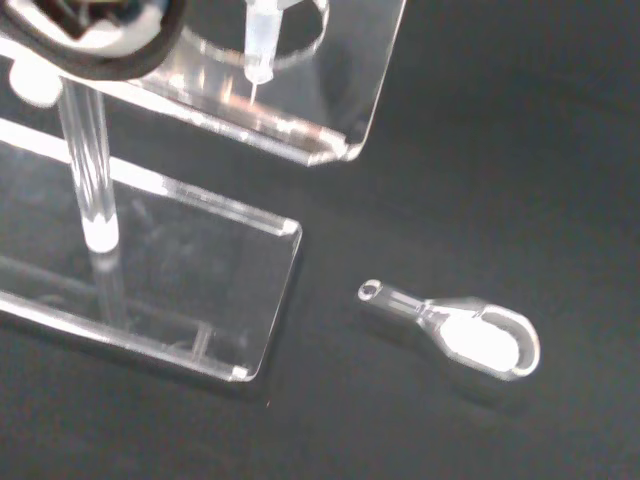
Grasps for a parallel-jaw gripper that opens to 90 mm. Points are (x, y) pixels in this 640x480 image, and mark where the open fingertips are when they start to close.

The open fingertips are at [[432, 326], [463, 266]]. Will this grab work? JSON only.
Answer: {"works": false, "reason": "slips"}

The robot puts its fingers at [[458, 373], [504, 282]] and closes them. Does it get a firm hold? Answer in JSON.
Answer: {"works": true}

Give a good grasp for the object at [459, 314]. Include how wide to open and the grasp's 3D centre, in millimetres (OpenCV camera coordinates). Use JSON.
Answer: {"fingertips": [[474, 357], [500, 297]], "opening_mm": 44, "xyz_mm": [96, 50, 357]}

